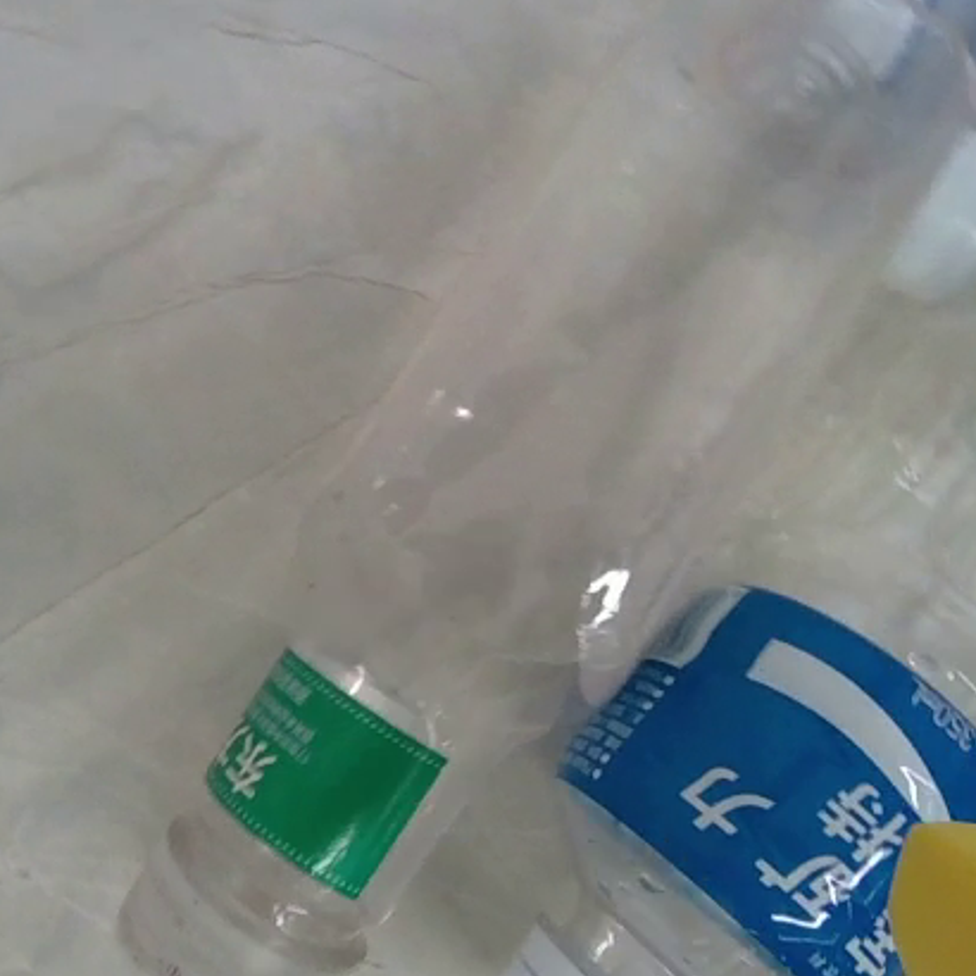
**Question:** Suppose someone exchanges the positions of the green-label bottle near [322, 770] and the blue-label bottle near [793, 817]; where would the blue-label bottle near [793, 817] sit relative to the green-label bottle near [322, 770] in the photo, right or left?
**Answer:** left

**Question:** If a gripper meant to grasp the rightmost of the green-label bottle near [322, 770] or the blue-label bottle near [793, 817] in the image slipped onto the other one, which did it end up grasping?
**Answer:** the green-label bottle

